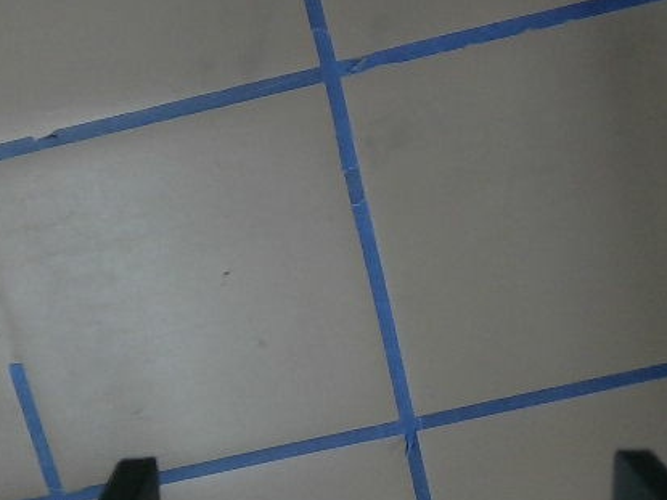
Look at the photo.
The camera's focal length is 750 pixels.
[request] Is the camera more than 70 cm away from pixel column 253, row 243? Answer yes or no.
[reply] No
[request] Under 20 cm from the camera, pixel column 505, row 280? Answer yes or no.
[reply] No
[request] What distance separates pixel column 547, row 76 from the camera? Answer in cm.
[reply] That's 45.4 cm.
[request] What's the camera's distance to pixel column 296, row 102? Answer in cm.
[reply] Somewhere near 46.0 cm.
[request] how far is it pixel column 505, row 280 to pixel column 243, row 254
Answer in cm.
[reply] I get 17.0 cm.
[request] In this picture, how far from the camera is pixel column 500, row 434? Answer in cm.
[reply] Roughly 51.3 cm.
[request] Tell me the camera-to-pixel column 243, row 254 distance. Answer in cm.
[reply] It's 48.4 cm away.
